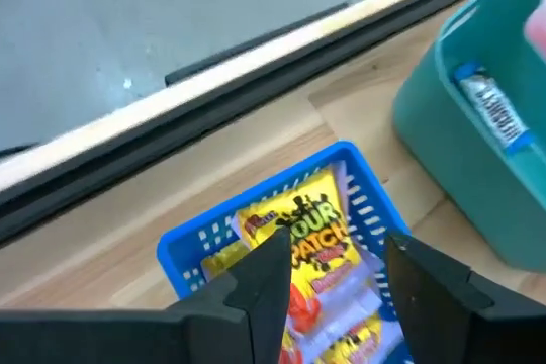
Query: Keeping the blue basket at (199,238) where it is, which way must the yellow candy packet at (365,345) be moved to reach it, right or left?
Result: left
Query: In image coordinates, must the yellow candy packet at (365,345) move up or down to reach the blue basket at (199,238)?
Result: up
